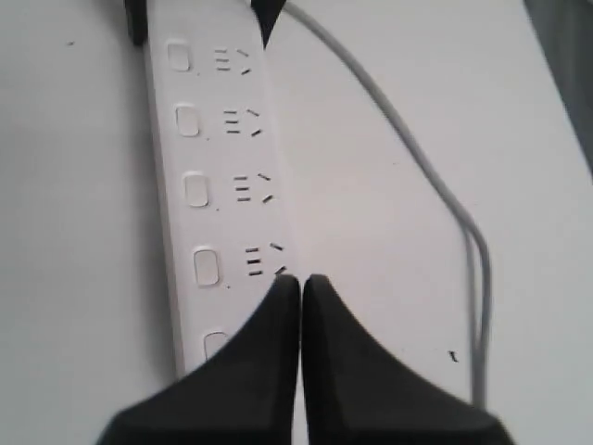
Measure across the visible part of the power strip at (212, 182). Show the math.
Actual size ≈ 6.8 cm
Edge pixels: (158, 188), (280, 176)
Apparent size = √((280 − 158)² + (188 − 176)²) = 123 px
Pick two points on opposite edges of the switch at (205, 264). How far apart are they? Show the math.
Actual size ≈ 1.8 cm
Edge pixels: (204, 249), (208, 285)
Apparent size = √((208 − 204)² + (285 − 249)²) = 36 px
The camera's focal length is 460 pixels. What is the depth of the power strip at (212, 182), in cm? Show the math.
Depth = focal length × actual size / apparent size = 460 × 6.8 / 123 = 25.4 cm
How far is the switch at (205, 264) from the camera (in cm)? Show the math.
Depth = focal length × actual size / apparent size = 460 × 1.8 / 36 = 23.0 cm
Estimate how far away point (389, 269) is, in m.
0.31
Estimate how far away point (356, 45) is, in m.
0.37
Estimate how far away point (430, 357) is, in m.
0.30
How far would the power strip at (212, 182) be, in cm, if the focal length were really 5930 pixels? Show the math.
Depth = focal length × actual size / apparent size = 5930 × 6.8 / 123 = 327.8 cm
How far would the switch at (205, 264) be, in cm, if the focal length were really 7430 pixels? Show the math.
Depth = focal length × actual size / apparent size = 7430 × 1.8 / 36 = 371.5 cm
